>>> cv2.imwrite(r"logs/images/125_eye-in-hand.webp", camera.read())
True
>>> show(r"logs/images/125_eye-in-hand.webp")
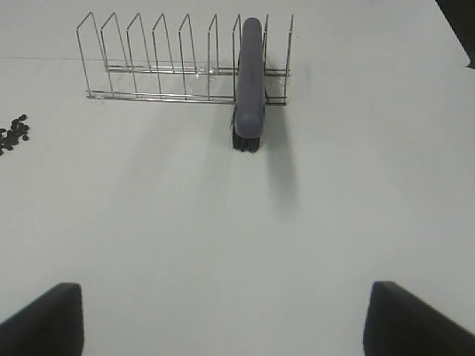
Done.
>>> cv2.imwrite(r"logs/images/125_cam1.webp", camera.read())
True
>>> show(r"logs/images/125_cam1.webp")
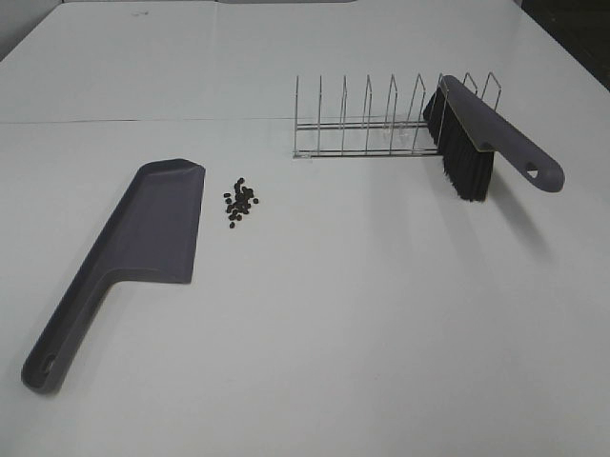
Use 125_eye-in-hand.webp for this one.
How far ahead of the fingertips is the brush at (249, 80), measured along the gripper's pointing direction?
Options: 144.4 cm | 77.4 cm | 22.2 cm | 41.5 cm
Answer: 41.5 cm
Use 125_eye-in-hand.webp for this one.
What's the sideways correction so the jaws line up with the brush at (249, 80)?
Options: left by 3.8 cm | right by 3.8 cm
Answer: right by 3.8 cm
